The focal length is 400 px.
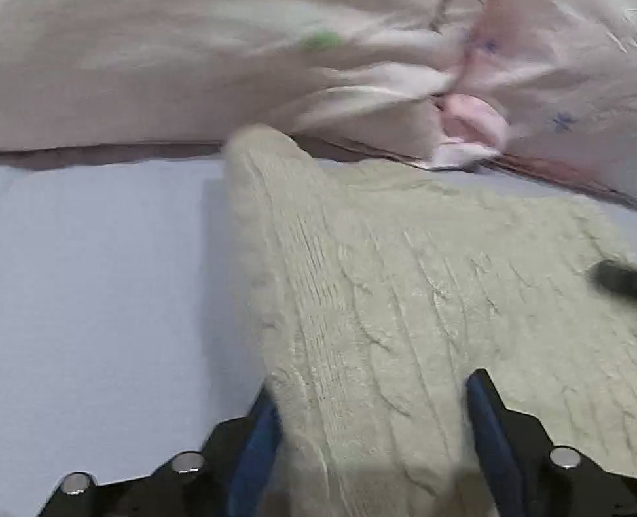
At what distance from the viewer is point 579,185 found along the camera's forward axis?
1.293 feet

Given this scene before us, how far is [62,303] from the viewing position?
0.154 m

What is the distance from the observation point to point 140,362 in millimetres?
150

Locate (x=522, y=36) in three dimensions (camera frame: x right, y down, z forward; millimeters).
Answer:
(167, -196, 279)

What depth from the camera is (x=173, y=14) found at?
0.175 m

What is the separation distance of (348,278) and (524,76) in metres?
0.266

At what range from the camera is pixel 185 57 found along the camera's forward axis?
0.194 metres

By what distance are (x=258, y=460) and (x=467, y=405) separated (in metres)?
0.070

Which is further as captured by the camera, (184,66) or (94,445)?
(184,66)

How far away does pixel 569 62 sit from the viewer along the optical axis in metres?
0.269

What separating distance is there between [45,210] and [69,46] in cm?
8.7

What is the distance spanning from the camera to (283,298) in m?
0.142

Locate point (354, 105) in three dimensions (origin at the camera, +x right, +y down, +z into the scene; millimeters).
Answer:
(21, -101, 252)

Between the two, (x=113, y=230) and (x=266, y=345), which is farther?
(x=113, y=230)

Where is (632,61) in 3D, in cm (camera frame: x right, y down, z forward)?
(28.2, -19.4, 26.0)

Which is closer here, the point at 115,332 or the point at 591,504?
the point at 591,504

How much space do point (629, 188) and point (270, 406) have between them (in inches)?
20.48

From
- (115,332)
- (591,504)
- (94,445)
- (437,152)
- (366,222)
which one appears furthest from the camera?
(437,152)

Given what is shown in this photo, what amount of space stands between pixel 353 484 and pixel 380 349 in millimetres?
47

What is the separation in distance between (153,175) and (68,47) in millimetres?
93

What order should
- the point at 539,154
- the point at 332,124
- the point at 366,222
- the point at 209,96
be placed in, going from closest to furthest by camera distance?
the point at 366,222
the point at 209,96
the point at 332,124
the point at 539,154

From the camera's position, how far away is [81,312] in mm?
155

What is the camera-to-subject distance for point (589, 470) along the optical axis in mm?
60
